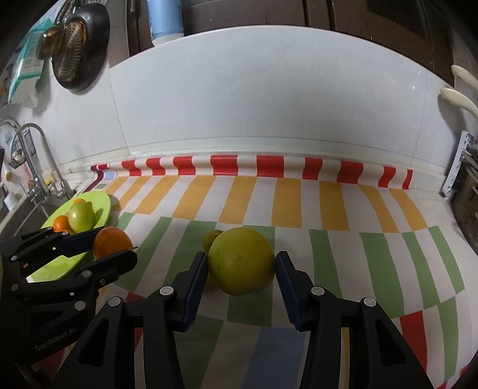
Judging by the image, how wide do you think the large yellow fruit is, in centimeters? 4.2
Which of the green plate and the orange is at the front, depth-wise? orange
